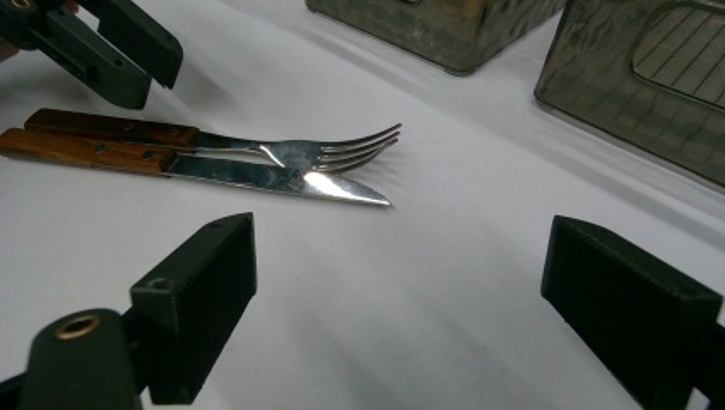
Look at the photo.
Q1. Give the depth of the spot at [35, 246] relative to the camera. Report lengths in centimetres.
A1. 15.9

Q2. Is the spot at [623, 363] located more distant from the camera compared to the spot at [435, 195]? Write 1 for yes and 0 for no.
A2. 0

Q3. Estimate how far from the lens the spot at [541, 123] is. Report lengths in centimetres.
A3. 18.7

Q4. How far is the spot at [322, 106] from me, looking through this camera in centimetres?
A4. 20.6

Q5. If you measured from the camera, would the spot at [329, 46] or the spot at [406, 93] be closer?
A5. spot at [406, 93]

